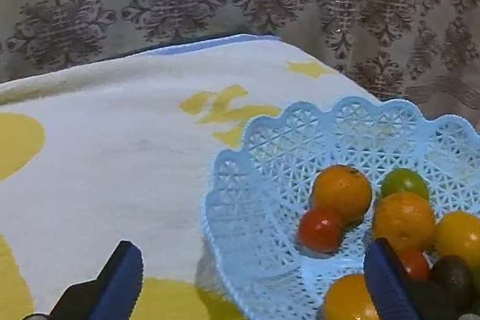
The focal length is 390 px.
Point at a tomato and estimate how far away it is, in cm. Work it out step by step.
Pixel: (319, 230)
Edge pixels: (298, 225), (342, 233)
Span in the image = √((342 - 298)² + (233 - 225)²) = 45 px
True span ≈ 2.6 cm
Distance = focal length × true span / span in the image = 390 × 2.6 / 45 = 22.5 cm
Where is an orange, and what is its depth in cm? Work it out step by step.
Pixel: (340, 187)
Edge pixels: (333, 209), (354, 168)
Span in the image = √((354 - 333)² + (209 - 168)²) = 46 px
True span ≈ 2.9 cm
Distance = focal length × true span / span in the image = 390 × 2.9 / 46 = 24.6 cm
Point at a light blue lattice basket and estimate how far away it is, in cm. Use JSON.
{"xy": [258, 190], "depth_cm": 23.2}
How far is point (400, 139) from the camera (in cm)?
27.5
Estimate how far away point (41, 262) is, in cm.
21.6
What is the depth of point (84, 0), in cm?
43.7
